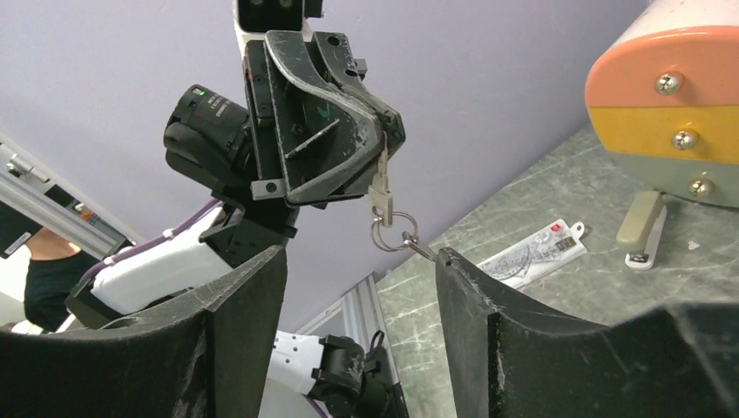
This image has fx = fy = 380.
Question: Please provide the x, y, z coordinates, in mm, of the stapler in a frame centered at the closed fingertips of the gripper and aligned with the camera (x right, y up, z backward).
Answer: (326, -10, -304)

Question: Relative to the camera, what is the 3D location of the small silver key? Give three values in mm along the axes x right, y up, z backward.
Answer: (2, 10, -163)

